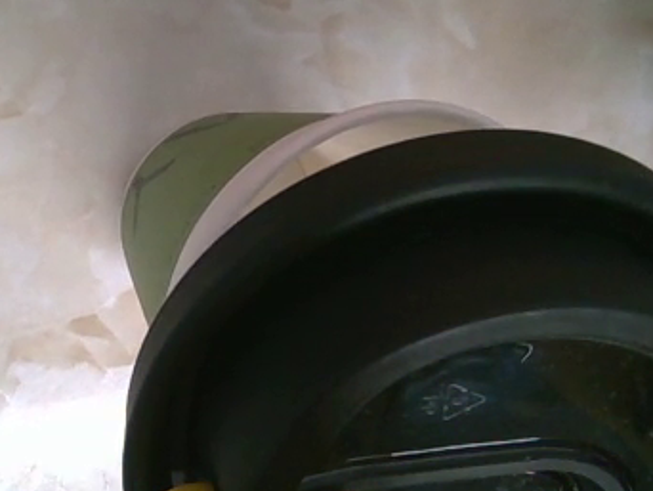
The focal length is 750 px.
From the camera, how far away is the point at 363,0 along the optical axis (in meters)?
0.241

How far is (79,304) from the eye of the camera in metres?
0.226

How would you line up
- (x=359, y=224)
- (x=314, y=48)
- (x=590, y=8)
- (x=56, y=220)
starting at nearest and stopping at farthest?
(x=359, y=224), (x=56, y=220), (x=314, y=48), (x=590, y=8)

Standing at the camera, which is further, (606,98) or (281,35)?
(606,98)

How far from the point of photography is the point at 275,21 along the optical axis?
23.0 centimetres

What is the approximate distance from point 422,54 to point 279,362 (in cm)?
19.5

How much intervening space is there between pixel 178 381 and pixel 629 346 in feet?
0.163

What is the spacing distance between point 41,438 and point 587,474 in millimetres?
187

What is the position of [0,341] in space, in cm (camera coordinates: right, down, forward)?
(-9.8, 2.9, 21.8)

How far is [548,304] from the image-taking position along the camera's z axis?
7.7 centimetres

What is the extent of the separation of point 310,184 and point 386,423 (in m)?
0.028

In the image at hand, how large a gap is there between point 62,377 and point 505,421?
0.577ft

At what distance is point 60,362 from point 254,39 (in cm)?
11.7

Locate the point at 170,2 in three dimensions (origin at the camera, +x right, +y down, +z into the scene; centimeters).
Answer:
(-4.5, -7.0, 21.5)

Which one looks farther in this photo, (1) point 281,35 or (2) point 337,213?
(1) point 281,35

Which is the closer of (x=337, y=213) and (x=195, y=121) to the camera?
(x=337, y=213)

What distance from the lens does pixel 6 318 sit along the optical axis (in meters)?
0.216

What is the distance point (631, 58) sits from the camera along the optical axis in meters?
0.295

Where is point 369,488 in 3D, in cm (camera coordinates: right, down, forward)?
(0.5, 2.7, 8.5)

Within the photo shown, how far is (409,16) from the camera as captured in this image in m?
0.250

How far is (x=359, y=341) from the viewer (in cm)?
7.6

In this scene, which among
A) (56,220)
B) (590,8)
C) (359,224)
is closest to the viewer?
(359,224)

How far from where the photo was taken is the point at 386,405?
0.083 m
